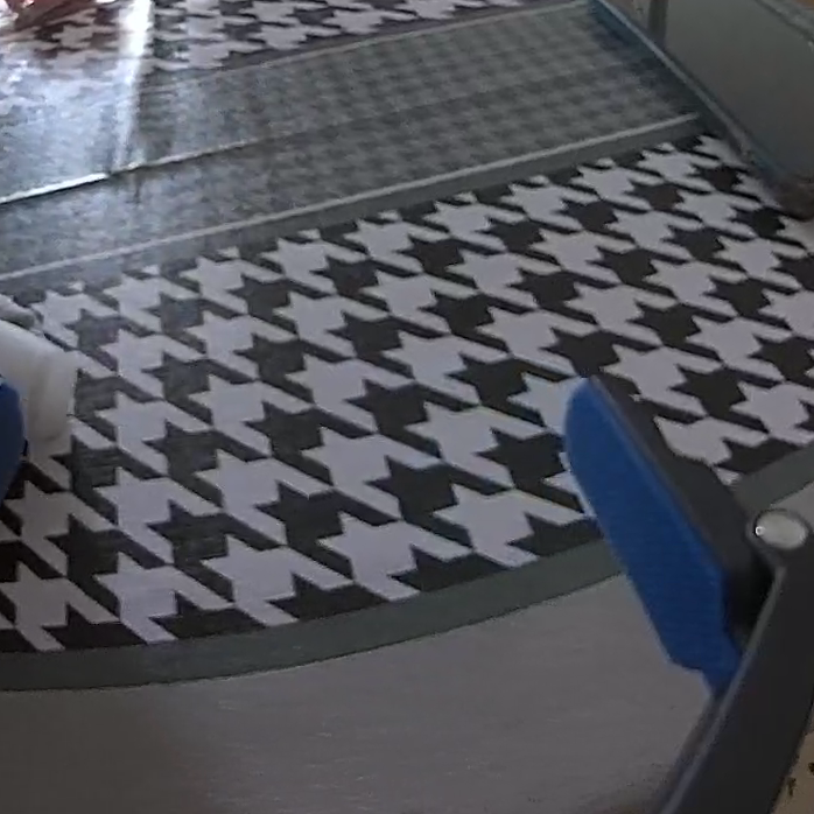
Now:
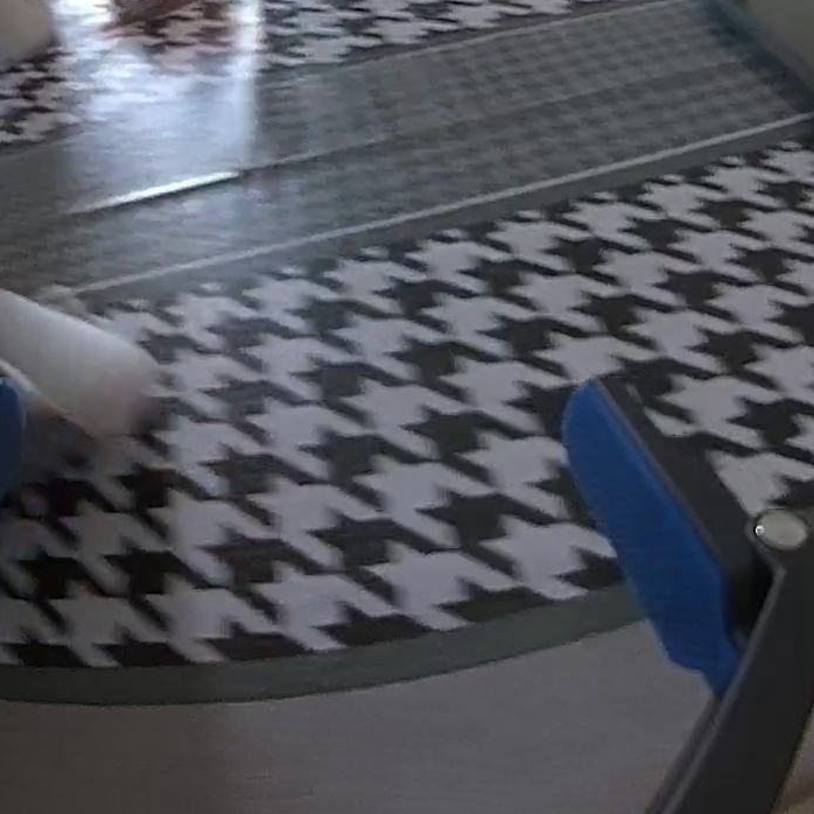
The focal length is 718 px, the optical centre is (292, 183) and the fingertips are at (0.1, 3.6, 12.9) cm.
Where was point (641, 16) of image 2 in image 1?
[525, 22]
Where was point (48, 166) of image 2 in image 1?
out of view
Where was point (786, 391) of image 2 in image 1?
[644, 393]
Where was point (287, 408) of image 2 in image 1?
[135, 404]
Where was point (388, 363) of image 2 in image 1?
[236, 362]
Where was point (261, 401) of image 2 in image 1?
[113, 397]
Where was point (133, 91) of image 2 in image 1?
[22, 95]
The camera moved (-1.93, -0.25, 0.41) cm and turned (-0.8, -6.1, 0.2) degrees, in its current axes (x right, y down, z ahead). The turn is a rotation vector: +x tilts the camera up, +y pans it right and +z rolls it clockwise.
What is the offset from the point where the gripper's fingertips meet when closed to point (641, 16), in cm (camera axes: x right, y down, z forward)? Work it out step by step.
Match in image 1: (525, 22)
Lens distortion: too large to triangulate
Depth by eye ~ 28.2 cm
Right of the camera ~ 15.3 cm
Down from the camera ~ -7.3 cm
Offset = (right, down, depth) - fingertips = (15.3, -7.3, 28.2) - (0.1, 3.6, 12.9) = (15.2, -10.9, 15.3) cm
Between the fingers? no
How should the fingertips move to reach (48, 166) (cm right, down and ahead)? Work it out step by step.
Match in image 1: out of view, so can't triangulate
Depth by eye ~ 29.9 cm
Right of the camera ~ -10.6 cm
Down from the camera ~ -0.8 cm
Offset = (right, down, depth) - fingertips = (-10.6, -0.8, 29.9) - (0.1, 3.6, 12.9) = (-10.7, -4.4, 17.0) cm
Between the fingers? no
